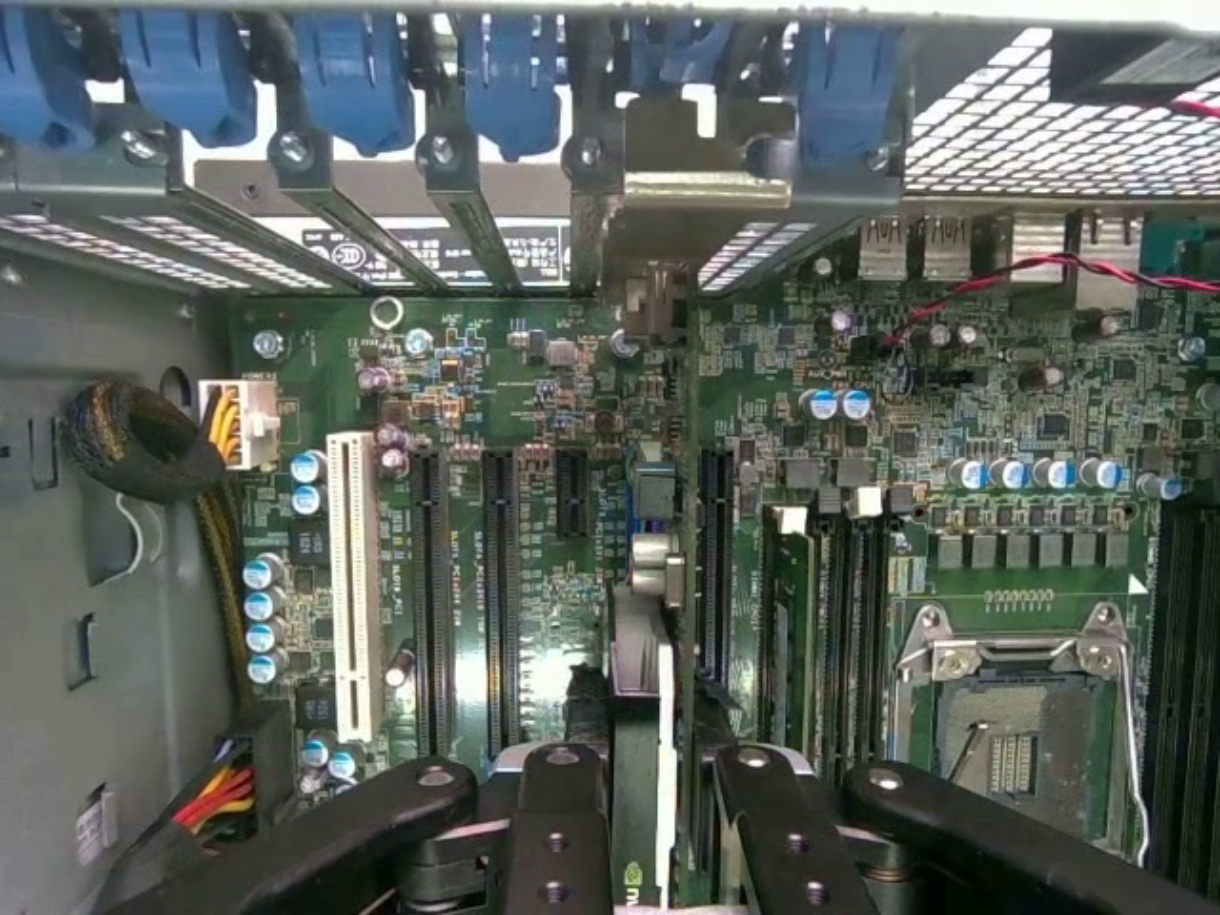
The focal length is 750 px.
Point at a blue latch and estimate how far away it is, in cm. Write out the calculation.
Pixel: (498, 77)
Opposite edges: (465, 89), (553, 86)
Span in the image = sqrt((553 - 465)^2 + (89 - 86)^2) = 88 px
Actual span: about 1.1 cm
Distance = focal length * actual span / span in the image = 750 * 1.1 / 88 = 9.4 cm
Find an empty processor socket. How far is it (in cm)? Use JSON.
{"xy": [1009, 704], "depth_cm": 22.9}
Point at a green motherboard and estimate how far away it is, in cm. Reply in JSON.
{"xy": [574, 437], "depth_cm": 21.7}
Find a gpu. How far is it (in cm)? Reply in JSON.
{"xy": [645, 656], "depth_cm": 14.1}
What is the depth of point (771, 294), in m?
0.216
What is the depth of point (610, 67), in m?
0.099
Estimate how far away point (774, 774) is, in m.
0.102
